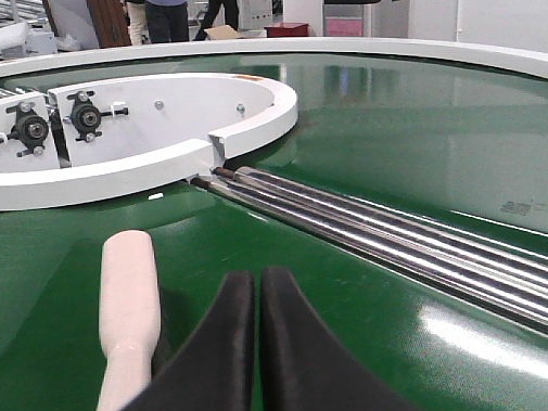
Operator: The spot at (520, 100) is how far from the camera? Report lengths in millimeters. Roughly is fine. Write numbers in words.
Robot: nine hundred sixteen millimetres
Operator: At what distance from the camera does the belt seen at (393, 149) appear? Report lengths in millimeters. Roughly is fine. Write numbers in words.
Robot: seven hundred forty-two millimetres
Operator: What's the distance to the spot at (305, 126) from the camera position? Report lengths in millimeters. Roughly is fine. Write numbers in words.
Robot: eight hundred seventy-seven millimetres
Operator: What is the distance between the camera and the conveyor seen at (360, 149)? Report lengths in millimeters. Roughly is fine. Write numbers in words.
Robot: seven hundred fifty-one millimetres
